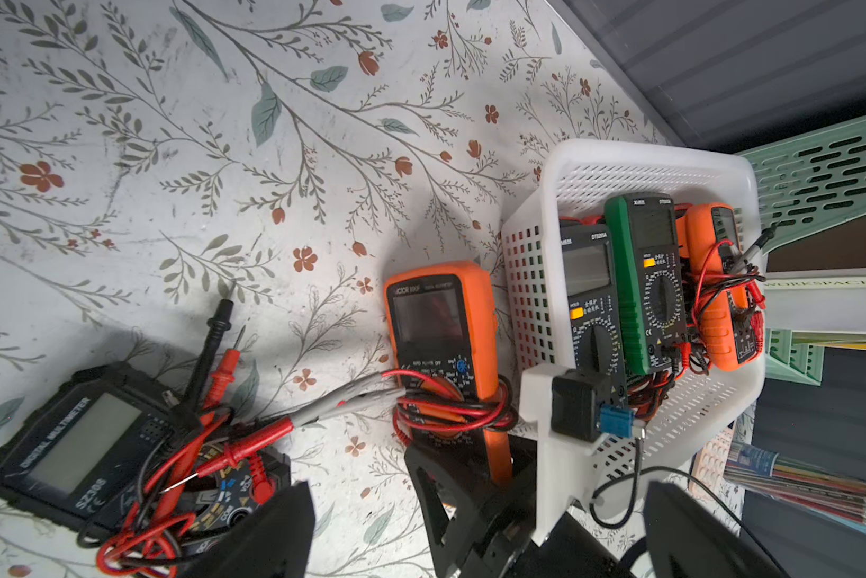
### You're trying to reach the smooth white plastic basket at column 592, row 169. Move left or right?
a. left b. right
b. right

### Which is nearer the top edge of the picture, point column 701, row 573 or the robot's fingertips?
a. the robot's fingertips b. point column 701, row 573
a. the robot's fingertips

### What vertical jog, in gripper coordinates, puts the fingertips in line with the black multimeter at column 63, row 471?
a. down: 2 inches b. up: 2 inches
a. down: 2 inches

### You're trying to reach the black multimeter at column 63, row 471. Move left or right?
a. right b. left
b. left

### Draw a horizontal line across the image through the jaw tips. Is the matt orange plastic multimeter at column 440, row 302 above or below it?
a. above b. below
a. above

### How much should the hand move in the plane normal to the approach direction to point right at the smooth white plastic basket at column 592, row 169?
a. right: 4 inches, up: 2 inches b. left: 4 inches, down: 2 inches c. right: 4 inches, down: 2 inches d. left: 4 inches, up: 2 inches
a. right: 4 inches, up: 2 inches

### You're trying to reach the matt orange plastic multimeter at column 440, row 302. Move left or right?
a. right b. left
b. left

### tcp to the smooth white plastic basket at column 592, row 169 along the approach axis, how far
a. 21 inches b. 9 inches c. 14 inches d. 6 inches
b. 9 inches

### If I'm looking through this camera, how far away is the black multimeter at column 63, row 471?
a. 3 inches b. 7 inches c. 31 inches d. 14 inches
b. 7 inches

